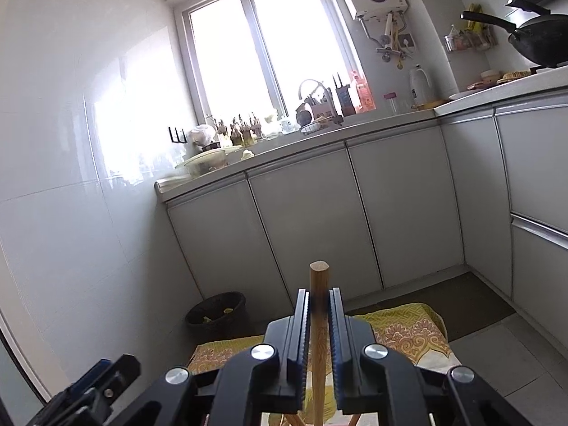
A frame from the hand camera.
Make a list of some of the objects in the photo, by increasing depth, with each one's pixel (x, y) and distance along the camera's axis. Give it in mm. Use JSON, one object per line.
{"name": "black trash bin", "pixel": [200, 331], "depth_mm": 873}
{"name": "dark floor mat", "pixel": [466, 305], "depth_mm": 991}
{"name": "red plastic bottle", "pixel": [364, 93], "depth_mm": 1481}

